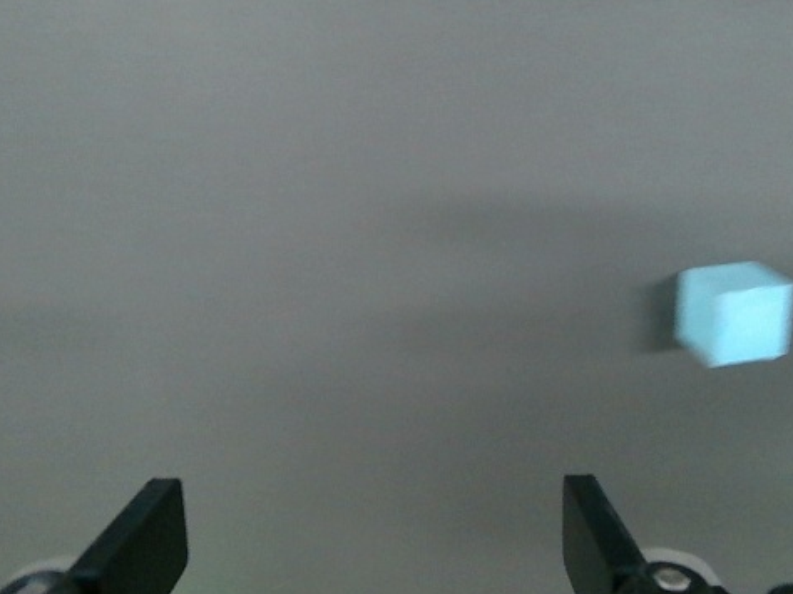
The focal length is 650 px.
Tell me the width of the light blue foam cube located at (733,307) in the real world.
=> around 8.8 cm
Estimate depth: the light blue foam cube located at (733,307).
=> around 48.1 cm
